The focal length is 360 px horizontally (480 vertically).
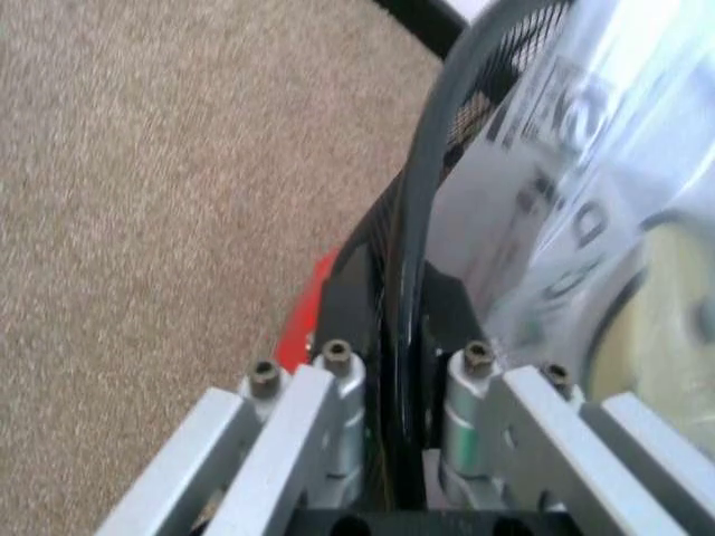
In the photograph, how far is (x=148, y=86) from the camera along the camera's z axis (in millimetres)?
316

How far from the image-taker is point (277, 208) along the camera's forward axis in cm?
35.2

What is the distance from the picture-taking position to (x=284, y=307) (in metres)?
0.339

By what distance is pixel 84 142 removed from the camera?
11.34 inches

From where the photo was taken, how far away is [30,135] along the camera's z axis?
0.895 feet

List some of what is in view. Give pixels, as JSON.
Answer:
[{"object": "bag", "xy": [558, 201]}]

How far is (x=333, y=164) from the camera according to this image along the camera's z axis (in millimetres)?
387

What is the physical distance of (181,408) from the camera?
0.289 m

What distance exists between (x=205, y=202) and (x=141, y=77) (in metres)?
0.098

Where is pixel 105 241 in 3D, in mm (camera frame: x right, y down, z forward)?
(-199, -18, 284)

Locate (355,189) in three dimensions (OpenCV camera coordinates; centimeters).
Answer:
(0.0, -6.7, 39.4)

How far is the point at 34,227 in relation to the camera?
265 mm

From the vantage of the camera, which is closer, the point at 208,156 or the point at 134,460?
the point at 134,460

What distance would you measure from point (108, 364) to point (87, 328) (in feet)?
0.083

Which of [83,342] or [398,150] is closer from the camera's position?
[83,342]

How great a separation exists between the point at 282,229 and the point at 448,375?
28.3 centimetres

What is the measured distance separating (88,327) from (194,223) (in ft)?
0.324

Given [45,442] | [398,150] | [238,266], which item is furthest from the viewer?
[398,150]
